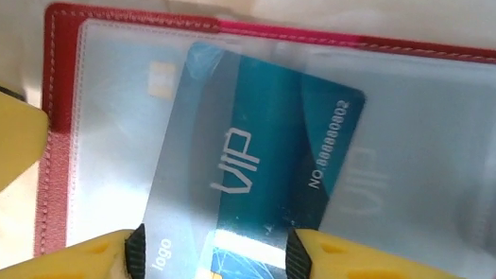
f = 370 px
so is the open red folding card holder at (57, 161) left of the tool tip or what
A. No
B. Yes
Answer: B. Yes
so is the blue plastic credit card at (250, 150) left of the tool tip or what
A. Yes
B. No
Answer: B. No
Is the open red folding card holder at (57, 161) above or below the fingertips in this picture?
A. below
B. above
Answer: B. above
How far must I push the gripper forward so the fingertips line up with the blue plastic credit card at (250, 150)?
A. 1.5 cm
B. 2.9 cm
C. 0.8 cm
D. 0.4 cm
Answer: B. 2.9 cm
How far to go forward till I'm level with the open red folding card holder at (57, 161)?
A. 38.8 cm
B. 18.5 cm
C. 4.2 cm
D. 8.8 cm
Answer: C. 4.2 cm
